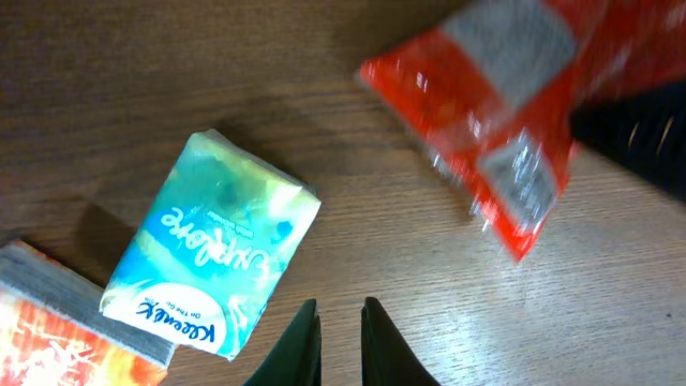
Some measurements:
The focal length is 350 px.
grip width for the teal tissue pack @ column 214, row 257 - 5.2 cm
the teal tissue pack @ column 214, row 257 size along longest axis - 7.4 cm
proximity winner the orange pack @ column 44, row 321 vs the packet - the orange pack
